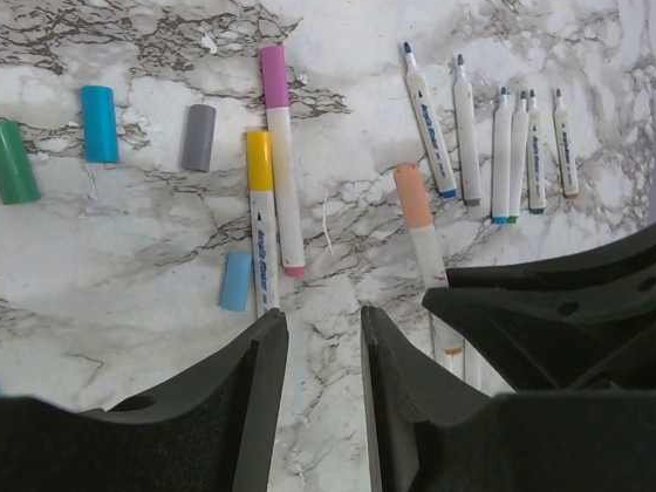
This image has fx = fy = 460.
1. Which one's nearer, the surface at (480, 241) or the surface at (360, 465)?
surface at (360, 465)
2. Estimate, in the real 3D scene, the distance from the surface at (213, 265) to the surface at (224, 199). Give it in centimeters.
3.4
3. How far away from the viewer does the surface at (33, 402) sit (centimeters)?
3.4
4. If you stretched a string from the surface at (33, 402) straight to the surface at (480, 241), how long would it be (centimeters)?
38.1
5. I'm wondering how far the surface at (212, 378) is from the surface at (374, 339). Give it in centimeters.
4.2
